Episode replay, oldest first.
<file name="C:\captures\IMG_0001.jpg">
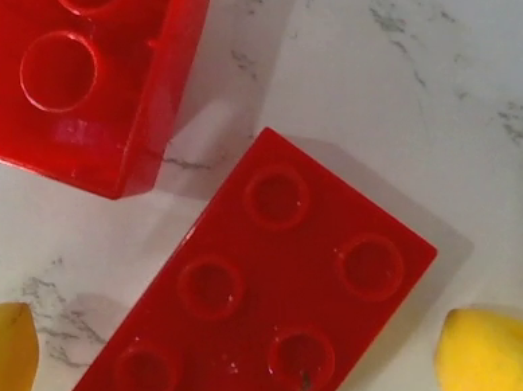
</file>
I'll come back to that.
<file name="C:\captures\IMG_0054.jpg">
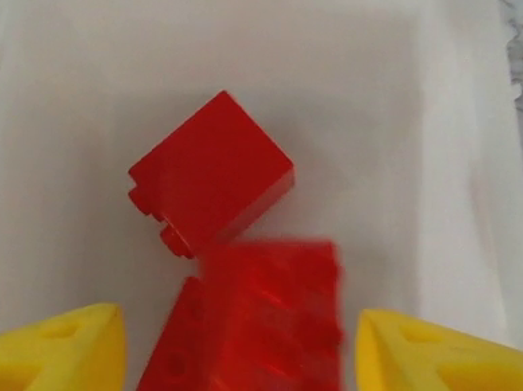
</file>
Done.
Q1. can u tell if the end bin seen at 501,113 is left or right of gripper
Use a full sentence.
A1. To reach the end bin seen at 501,113, the hand has to go right.

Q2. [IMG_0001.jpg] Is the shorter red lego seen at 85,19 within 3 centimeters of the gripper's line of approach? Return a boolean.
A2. false

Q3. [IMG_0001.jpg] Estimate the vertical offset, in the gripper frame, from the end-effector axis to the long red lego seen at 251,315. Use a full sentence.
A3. In the wrist view, the vertical jog that puts the tool tip in line with the long red lego seen at 251,315 is 1.6 centimeters up.

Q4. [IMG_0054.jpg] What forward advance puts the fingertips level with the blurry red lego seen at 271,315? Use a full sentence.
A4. Only counting the approach direction, the blurry red lego seen at 271,315 is forward of the fingertip plane by 3.0 centimeters.

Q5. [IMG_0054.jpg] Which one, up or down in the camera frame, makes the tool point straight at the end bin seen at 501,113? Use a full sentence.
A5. In the wrist camera frame, the gripper points at the end bin seen at 501,113 by going up.

